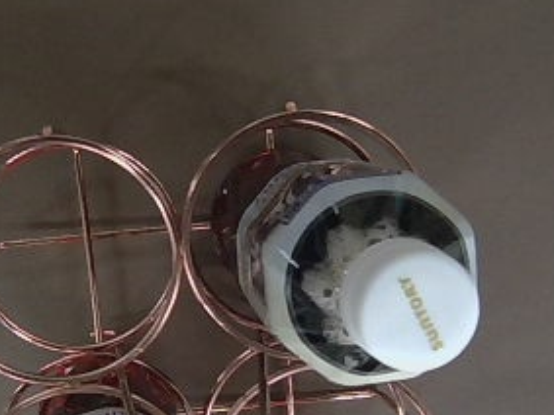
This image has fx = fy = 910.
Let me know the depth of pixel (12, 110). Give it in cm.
About 43 cm.
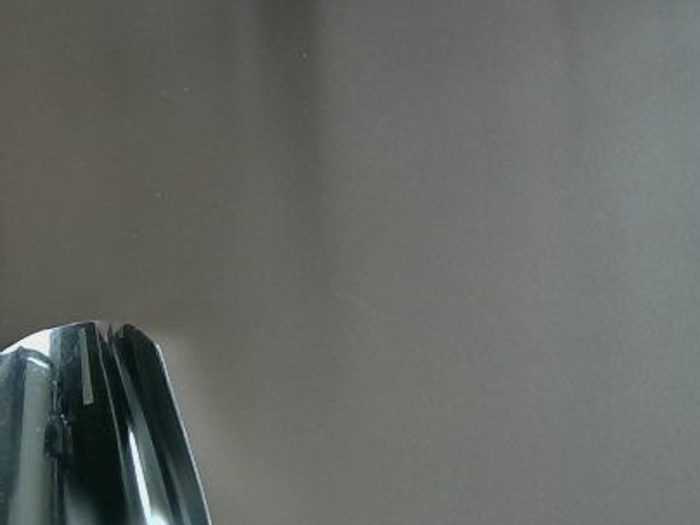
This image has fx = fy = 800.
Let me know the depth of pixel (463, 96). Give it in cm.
About 34 cm.
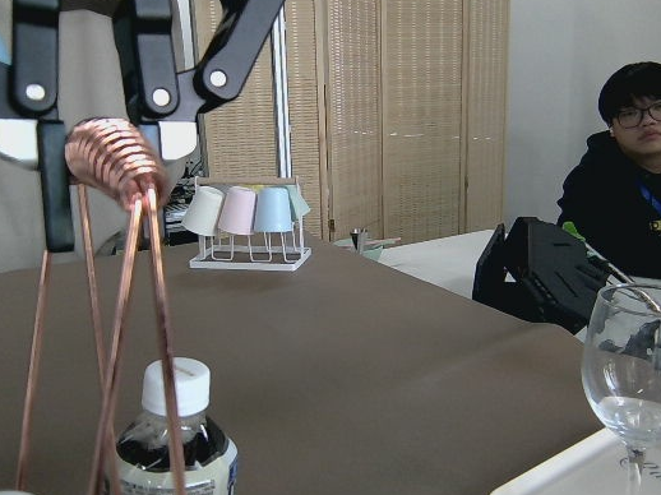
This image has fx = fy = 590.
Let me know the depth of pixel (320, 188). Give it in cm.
About 199 cm.
